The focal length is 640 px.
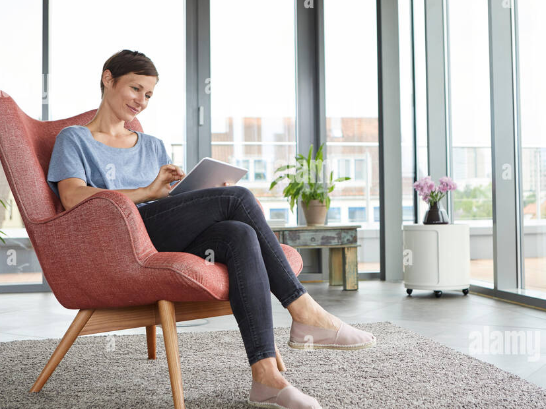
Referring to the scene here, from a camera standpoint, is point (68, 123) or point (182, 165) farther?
point (182, 165)

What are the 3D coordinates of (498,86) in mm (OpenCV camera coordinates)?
(1310, -687, 3620)

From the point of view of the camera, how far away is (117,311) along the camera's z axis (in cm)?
182

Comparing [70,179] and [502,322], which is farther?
[502,322]

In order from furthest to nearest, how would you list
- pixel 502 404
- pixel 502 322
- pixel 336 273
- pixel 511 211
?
pixel 336 273 → pixel 511 211 → pixel 502 322 → pixel 502 404

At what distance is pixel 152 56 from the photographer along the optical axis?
466cm

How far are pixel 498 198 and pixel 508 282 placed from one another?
1.59 feet

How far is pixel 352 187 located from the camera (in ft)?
15.5

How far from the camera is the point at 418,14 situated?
472 cm

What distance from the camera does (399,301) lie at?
3.59m

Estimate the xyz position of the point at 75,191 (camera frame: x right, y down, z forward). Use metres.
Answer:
(-0.54, -0.04, 1.78)

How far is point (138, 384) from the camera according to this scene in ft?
6.24

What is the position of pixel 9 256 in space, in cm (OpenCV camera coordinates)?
(-180, 36, 448)

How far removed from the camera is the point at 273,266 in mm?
1725

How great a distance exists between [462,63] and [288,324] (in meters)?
2.29

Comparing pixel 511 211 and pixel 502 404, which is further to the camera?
pixel 511 211

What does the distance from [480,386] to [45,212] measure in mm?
1306

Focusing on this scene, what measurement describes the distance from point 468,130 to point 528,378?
8.24 ft

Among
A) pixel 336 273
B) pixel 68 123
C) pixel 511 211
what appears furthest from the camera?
pixel 336 273

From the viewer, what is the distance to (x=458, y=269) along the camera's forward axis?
3734 mm

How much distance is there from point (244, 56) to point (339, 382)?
3281 mm

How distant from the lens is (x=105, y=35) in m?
4.59

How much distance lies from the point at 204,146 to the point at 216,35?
32.0 inches
